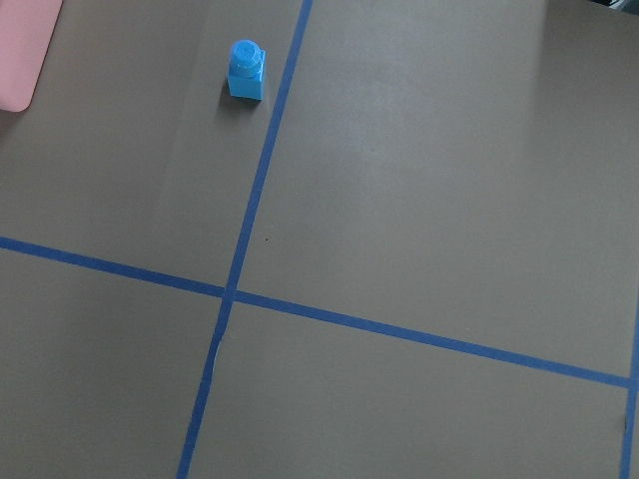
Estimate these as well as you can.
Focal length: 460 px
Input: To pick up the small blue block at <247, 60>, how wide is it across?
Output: 3.2 cm
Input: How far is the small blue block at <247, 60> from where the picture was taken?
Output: 40.1 cm
